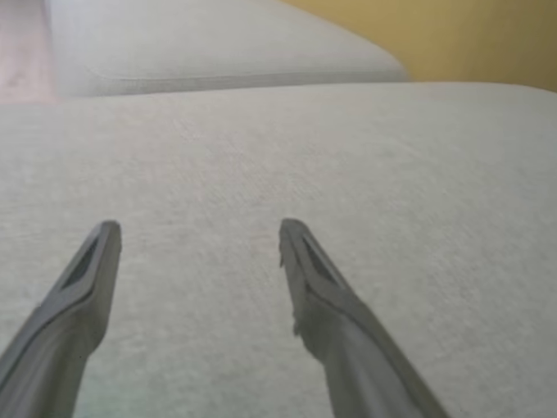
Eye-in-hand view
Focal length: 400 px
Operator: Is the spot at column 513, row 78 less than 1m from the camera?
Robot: Yes.
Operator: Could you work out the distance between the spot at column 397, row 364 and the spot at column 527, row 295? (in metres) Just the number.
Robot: 0.166
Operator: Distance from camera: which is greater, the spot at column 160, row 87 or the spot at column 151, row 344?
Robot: spot at column 160, row 87
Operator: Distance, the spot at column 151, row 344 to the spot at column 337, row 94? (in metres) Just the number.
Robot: 0.323
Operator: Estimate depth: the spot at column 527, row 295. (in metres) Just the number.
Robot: 0.207
